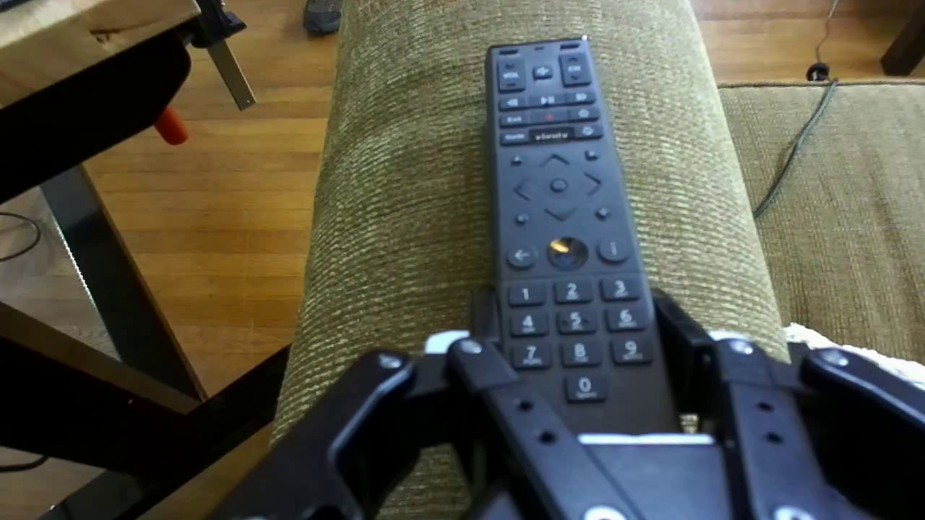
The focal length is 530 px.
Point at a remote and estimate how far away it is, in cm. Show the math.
Position in the image: (560, 162)
Endpoints: (495, 259), (634, 228)
Span in the image = sqrt((634 - 495)**2 + (259 - 228)**2) = 142 px
Real span ~ 4.5 cm
Depth = focal length * real span / span in the image = 530 * 4.5 / 142 = 16.8 cm
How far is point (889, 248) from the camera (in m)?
0.484
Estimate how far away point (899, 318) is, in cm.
45.1
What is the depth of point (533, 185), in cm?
17.9
